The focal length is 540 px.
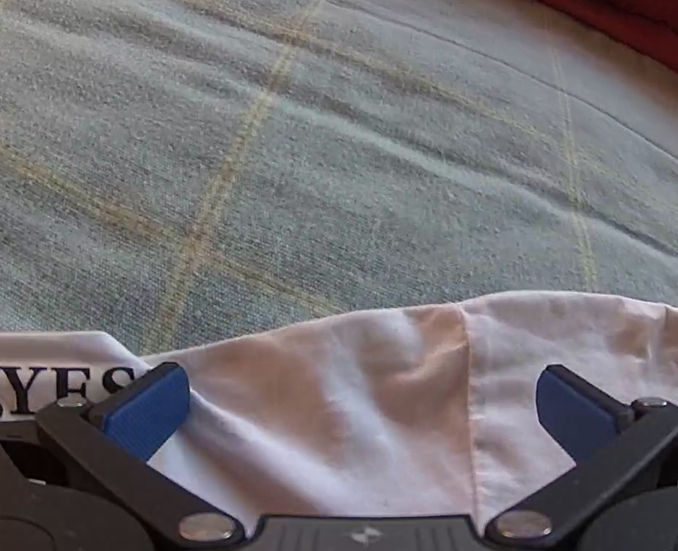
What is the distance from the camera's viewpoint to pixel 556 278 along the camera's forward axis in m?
0.212

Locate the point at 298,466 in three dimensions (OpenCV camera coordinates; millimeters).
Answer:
(-11, 52, 140)

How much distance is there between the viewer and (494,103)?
273 mm

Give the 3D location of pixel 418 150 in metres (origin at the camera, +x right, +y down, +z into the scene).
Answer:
(0.036, -0.057, 0.238)

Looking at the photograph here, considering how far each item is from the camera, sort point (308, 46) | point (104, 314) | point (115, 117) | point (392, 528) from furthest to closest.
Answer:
point (308, 46), point (115, 117), point (104, 314), point (392, 528)

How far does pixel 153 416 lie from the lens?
0.119m

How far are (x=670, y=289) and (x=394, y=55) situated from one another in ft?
0.622

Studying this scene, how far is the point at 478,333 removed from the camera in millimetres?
176

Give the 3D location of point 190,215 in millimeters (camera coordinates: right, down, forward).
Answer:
(-52, -20, 183)

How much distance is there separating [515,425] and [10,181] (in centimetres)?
19.3

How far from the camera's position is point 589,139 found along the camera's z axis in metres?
0.281

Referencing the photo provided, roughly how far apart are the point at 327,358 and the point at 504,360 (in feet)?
0.201

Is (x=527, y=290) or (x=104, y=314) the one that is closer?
(x=104, y=314)

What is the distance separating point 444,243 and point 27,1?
0.243 m

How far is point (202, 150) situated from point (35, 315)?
0.298 feet

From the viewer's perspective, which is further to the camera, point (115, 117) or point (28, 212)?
point (115, 117)

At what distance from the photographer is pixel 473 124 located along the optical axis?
0.258m

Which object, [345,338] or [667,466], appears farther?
[345,338]

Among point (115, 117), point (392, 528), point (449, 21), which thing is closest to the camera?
point (392, 528)

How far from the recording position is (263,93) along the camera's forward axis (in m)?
0.228

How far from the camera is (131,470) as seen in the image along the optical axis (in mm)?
75

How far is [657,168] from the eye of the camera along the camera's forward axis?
29.1 cm

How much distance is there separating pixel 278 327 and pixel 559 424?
0.089 meters
